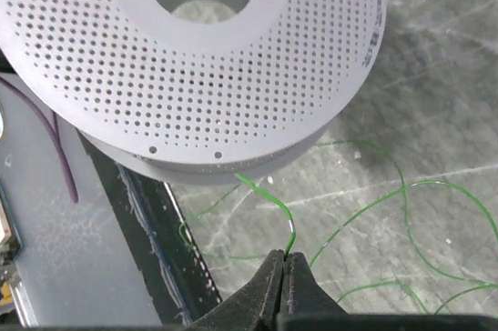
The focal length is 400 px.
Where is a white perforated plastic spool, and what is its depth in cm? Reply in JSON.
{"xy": [203, 101], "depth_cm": 18.9}
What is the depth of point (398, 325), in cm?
3.4
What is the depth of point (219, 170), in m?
0.21
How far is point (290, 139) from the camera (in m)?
0.20
